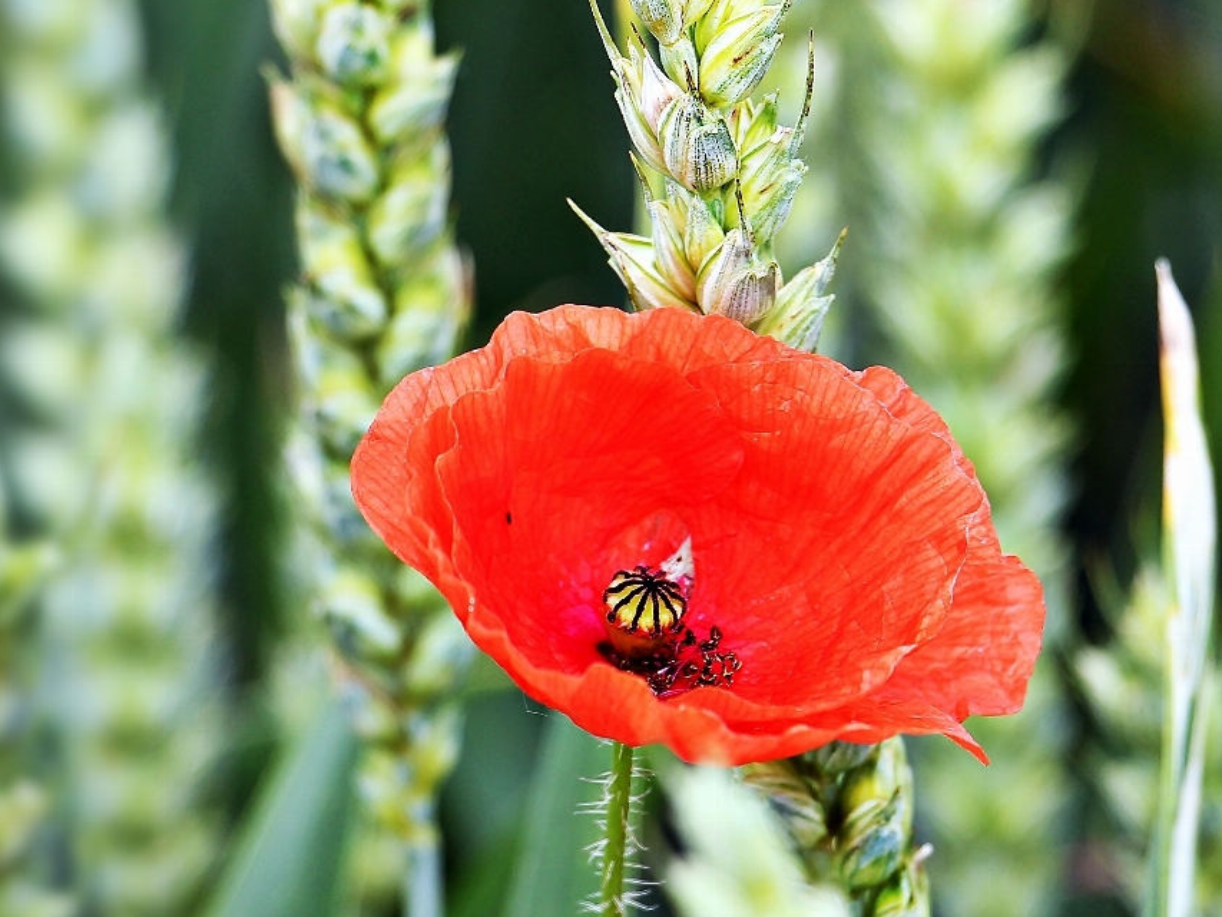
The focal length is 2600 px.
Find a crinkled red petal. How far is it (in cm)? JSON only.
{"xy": [755, 507], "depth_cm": 25.6}
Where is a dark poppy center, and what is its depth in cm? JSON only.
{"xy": [661, 634], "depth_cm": 26.6}
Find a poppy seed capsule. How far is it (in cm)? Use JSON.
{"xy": [643, 608], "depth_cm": 26.6}
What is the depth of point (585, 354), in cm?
23.8
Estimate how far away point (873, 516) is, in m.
0.243
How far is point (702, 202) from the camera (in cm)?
23.7
